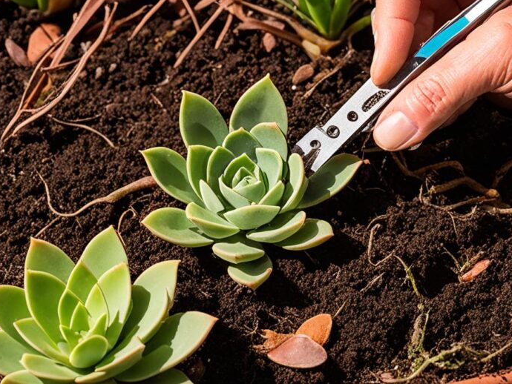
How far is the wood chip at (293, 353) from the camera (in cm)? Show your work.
Edges: (266, 354), (327, 354)
Actual size: about 2.4 cm
Apparent size = 327 - 266 = 61 px
Focal length: about 1520 px
Depth = focal length * actual size / apparent size = 1520 * 2.4 / 61 = 59.8 cm
